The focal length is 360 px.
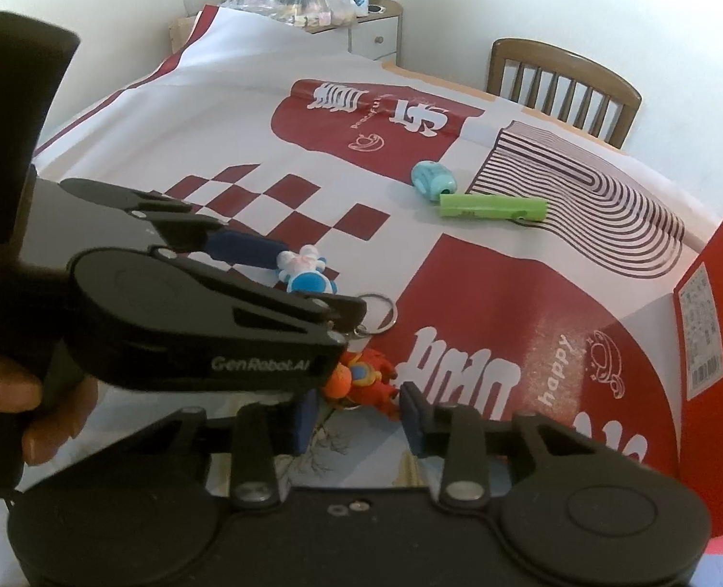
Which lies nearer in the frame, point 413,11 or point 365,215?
point 365,215

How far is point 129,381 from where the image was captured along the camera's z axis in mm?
71

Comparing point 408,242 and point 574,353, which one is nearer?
point 574,353

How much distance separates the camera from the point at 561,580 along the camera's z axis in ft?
0.10

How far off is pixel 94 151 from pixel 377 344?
0.46 m

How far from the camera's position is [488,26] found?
31.58 inches

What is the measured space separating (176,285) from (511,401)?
151mm

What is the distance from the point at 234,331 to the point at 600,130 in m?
1.17

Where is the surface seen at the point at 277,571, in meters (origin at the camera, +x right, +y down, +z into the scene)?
(-0.012, 0.038, 0.037)

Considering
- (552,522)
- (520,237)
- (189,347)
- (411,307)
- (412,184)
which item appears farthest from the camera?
(412,184)

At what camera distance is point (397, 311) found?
20.3 centimetres

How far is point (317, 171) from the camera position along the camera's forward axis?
0.943 ft

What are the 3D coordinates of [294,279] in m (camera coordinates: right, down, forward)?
(-0.035, -0.007, 0.189)

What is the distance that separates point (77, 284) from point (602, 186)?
384 millimetres

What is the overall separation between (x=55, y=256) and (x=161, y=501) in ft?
0.23

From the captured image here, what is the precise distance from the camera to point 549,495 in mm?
50

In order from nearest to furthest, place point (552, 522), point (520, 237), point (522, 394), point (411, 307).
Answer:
point (552, 522) < point (522, 394) < point (411, 307) < point (520, 237)

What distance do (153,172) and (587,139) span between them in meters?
0.52

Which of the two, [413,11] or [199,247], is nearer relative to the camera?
[199,247]

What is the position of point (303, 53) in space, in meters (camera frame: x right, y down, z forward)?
(-0.103, -0.433, 0.534)

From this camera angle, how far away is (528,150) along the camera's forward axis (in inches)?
12.04

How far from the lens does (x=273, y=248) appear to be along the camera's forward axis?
0.20m

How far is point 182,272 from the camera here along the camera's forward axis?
0.329ft
